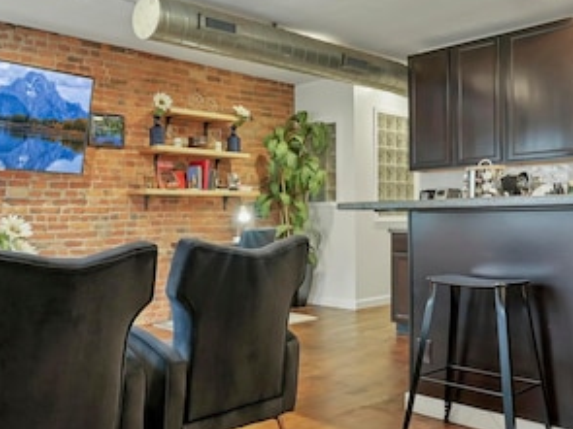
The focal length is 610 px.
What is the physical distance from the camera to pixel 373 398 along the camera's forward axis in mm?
3771

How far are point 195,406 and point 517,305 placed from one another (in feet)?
5.66

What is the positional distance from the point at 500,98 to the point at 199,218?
3.02 meters

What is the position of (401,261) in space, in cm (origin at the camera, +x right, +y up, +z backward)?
(102, -44, -590)

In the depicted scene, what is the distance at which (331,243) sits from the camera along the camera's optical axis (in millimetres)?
7243

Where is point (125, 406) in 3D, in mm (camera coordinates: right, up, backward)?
(-589, -703, -2125)

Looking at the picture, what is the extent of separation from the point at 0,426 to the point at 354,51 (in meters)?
4.70

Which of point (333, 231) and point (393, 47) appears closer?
point (393, 47)

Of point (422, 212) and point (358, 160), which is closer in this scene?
point (422, 212)

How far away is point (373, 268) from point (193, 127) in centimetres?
268

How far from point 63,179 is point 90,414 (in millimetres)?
3584

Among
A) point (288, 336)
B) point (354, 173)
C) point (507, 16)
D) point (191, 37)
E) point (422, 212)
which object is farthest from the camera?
point (354, 173)

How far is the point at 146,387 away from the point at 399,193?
5.77 meters

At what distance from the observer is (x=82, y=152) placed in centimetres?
524

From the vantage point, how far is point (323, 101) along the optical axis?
287 inches

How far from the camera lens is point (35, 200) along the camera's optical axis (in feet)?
16.3

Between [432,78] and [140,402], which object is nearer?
[140,402]

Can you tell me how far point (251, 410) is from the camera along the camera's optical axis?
2.61 m

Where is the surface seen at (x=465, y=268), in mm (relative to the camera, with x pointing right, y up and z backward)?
(916, -293, -3417)

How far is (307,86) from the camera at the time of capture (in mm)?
7436

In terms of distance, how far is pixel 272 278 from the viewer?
2.59 metres

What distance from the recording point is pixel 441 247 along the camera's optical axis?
3.50 metres

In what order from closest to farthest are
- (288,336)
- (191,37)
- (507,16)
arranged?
(288,336) < (191,37) < (507,16)
